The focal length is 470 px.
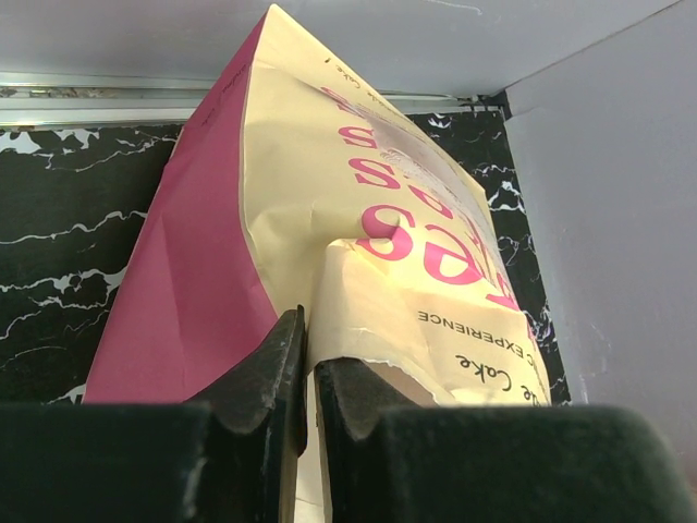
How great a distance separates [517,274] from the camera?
56.9 centimetres

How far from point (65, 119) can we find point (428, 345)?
0.276 meters

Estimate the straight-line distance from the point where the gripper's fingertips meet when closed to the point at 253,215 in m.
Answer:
0.040

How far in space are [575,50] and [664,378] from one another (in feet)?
1.252

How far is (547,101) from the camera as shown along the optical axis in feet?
1.910

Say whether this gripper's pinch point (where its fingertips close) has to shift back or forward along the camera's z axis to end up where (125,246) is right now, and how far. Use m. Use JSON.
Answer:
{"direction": "forward", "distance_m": 0.145}

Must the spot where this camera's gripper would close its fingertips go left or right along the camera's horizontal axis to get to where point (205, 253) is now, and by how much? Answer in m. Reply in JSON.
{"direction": "left", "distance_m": 0.040}

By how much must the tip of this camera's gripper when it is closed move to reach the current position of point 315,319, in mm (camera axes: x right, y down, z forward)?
(4, -5, -25)

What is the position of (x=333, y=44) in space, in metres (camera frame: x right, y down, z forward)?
(-0.012, -0.171, 0.371)

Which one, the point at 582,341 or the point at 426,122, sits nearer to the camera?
the point at 426,122

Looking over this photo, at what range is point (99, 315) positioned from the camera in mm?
278

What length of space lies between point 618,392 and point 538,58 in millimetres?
406

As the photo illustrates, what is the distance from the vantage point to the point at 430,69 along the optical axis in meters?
0.482

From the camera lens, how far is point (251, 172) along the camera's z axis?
159mm

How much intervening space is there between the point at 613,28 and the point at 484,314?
50.2 centimetres

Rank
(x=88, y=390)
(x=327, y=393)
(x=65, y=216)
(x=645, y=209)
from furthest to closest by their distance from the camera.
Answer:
(x=645, y=209)
(x=65, y=216)
(x=88, y=390)
(x=327, y=393)

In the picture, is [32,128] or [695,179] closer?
[32,128]

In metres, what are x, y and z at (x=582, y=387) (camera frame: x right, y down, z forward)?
(0.295, 0.160, 0.616)

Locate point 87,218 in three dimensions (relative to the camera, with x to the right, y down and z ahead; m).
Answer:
(-0.163, -0.027, 0.282)

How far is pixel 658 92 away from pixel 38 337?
1.947ft

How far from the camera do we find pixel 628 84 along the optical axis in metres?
0.520

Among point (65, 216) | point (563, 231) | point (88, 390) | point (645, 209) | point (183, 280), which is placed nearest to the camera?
point (183, 280)

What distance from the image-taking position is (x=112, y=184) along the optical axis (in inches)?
11.61

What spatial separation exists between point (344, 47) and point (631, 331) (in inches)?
18.01

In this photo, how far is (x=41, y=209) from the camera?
0.875 ft

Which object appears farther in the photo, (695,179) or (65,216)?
(695,179)

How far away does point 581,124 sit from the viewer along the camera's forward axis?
56.1 cm
